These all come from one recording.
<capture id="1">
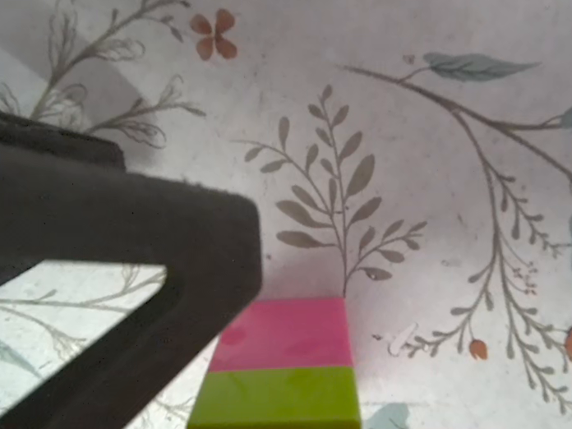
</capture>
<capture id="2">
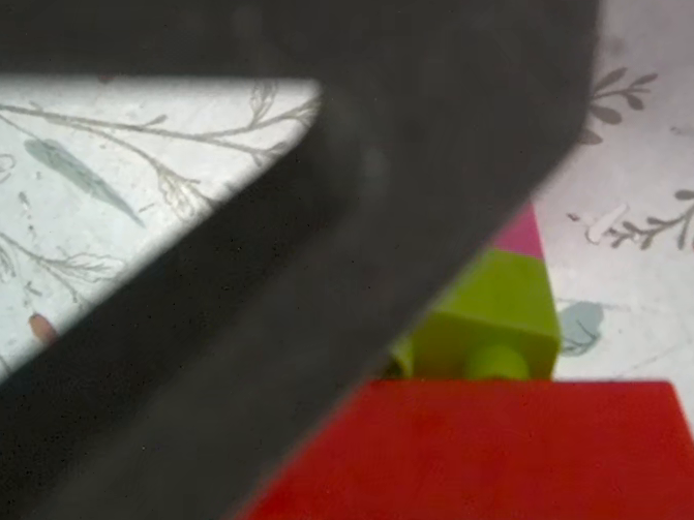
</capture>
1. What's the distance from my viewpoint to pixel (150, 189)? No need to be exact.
Approximately 16 centimeters
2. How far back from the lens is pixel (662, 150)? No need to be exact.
Approximately 14 centimeters
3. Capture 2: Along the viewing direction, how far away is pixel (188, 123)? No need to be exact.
Approximately 15 centimeters
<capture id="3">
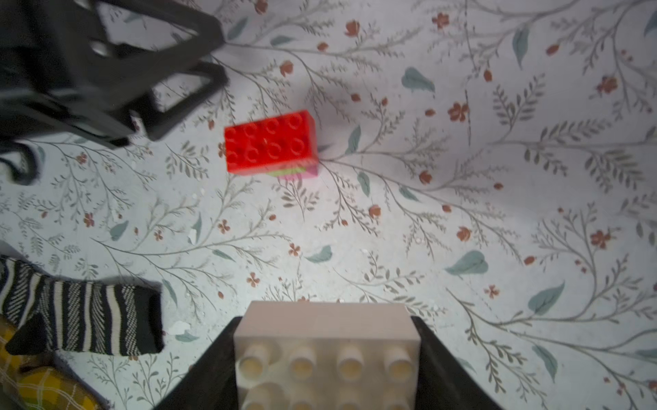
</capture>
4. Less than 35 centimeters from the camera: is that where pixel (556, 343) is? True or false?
True
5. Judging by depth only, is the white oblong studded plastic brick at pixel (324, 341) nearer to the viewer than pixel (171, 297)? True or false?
True
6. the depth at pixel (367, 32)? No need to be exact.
Approximately 22 centimeters
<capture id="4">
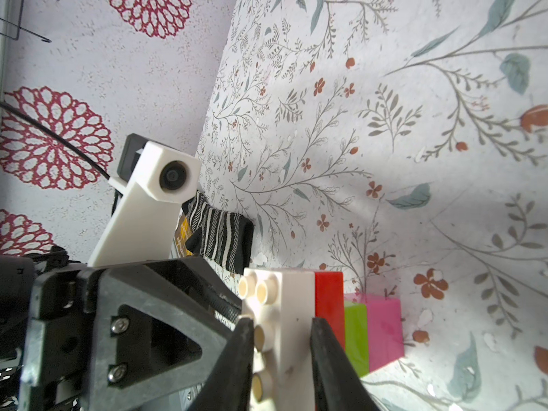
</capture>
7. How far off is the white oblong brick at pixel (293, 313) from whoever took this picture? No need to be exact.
Approximately 9 centimeters
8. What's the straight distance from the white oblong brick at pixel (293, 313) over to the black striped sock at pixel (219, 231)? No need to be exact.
Approximately 31 centimeters
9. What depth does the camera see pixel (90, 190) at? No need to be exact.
Approximately 59 centimeters
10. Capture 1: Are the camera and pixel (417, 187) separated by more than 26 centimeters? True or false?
False
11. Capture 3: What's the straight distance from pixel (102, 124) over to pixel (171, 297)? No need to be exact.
Approximately 20 centimeters
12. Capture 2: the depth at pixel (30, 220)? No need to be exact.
Approximately 17 centimeters
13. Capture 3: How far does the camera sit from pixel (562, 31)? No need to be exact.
Approximately 19 centimeters
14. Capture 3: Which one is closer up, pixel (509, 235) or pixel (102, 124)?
Pixel (102, 124)
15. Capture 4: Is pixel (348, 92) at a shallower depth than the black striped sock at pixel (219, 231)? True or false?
True
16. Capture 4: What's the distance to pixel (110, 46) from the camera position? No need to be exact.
Approximately 50 centimeters
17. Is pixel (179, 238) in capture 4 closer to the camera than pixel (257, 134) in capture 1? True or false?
False
